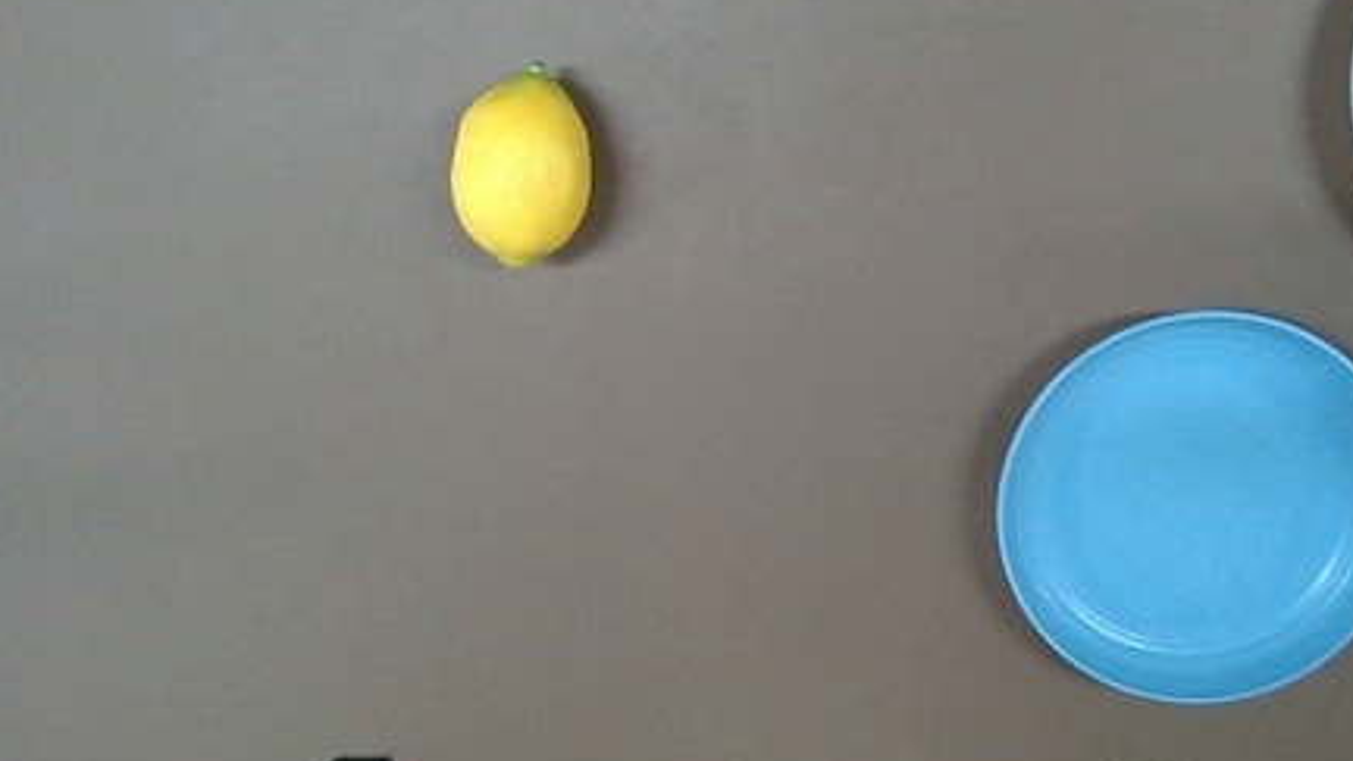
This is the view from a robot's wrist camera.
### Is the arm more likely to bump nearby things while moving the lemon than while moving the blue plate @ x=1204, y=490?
no

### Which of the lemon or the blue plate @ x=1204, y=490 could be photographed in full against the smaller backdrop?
the lemon

